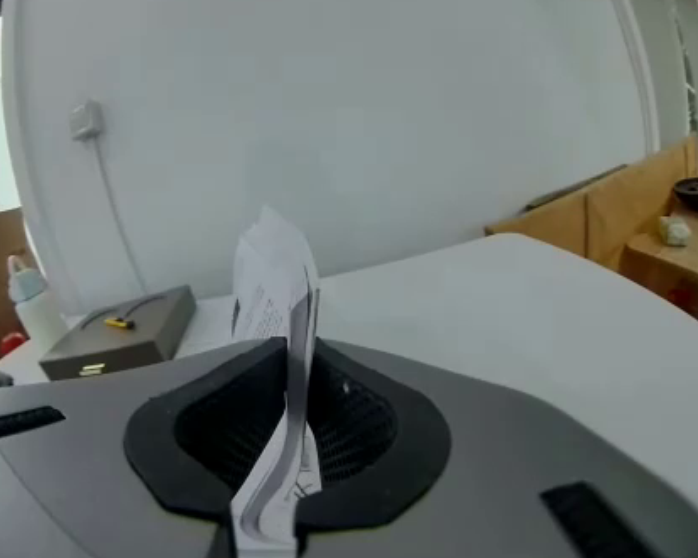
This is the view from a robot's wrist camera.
Depth-wise, point column 81, row 291 exceeds point column 195, row 335 by 169 millimeters.
Depth-wise, point column 468, row 185 exceeds point column 257, row 144 by 127 millimeters.
Depth-wise, point column 220, row 146 exceeds point column 416, row 305 by 113 millimeters.
The z-distance from the camera to point column 245, row 163 is 478 millimeters.
